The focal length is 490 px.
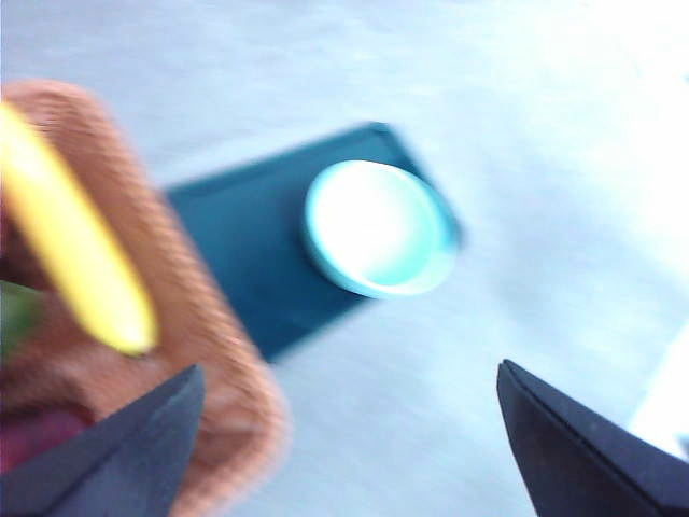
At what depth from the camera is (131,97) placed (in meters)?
0.42

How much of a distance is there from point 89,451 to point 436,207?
460mm

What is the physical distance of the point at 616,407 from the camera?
51.0 cm

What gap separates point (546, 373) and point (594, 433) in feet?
1.44

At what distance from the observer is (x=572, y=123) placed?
691 millimetres

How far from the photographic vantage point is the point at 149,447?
0.10m

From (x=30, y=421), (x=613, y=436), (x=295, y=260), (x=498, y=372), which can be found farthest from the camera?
(x=295, y=260)

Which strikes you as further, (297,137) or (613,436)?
(297,137)

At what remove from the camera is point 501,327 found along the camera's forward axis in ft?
1.59

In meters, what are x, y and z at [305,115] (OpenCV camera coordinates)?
(-0.048, -0.144, 0.491)

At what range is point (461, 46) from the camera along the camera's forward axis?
65.5 cm

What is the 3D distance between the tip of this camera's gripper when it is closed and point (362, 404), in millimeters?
282

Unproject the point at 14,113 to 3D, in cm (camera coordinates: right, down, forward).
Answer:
(-20.8, -8.9, 30.1)

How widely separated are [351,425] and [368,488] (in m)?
0.05

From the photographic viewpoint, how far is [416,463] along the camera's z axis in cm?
39.2

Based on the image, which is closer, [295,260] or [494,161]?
[295,260]

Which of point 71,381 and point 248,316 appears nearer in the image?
point 71,381

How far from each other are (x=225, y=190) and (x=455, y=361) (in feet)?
0.84

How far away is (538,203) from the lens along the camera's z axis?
0.59 m

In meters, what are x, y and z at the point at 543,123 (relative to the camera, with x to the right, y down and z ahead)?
(0.256, -0.183, 0.661)

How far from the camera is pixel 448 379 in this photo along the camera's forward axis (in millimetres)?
436

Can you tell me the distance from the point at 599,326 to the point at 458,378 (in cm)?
21.1

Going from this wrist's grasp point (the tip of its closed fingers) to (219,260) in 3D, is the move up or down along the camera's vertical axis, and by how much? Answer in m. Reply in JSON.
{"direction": "up", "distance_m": 0.029}

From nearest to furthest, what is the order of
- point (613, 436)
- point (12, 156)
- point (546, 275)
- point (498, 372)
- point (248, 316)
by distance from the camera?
1. point (613, 436)
2. point (498, 372)
3. point (12, 156)
4. point (248, 316)
5. point (546, 275)

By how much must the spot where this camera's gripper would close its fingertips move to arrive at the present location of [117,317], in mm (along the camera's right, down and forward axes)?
(-142, 5, 172)

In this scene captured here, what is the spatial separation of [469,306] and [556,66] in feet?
1.52

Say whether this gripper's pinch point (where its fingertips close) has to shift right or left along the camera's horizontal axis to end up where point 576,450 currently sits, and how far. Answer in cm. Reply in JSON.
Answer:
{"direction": "right", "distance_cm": 3.8}
